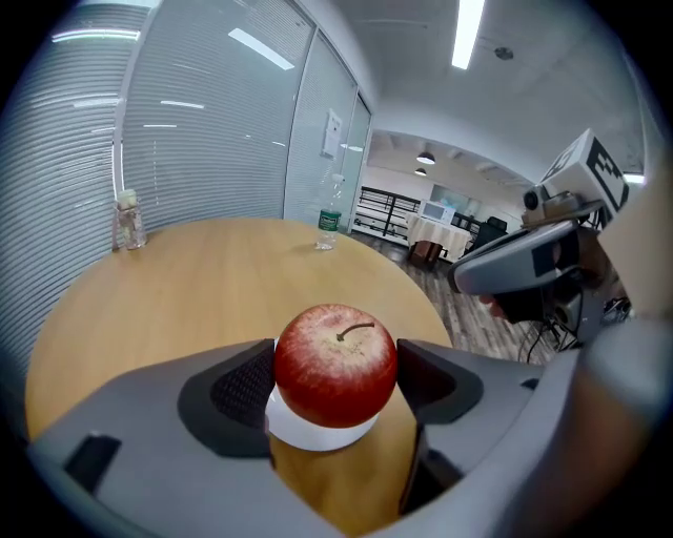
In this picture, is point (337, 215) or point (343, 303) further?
point (337, 215)

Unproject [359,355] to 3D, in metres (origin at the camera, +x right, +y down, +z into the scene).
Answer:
(0.010, 0.039, 0.064)

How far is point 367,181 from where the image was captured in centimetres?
442.1

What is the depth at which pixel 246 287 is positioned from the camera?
28.2cm

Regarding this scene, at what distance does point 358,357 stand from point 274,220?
74.6 cm

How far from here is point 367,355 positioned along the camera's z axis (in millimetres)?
65

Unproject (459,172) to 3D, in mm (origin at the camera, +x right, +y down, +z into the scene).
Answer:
(3461, -2704, 3448)

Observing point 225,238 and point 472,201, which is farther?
point 472,201

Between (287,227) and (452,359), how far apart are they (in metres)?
0.662

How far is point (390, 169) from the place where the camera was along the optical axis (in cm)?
410.9

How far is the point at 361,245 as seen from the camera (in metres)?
0.597

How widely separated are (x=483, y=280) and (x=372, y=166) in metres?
5.223

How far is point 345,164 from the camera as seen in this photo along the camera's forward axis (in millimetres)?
2035

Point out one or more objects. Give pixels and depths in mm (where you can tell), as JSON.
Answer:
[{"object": "apple", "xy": [334, 365], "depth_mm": 60}, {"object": "plate", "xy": [317, 430]}]

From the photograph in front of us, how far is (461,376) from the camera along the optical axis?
40mm

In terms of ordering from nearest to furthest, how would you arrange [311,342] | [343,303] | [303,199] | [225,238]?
[311,342] < [343,303] < [225,238] < [303,199]

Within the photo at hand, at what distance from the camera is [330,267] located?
1.334 ft

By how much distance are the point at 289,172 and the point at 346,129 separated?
1267 mm
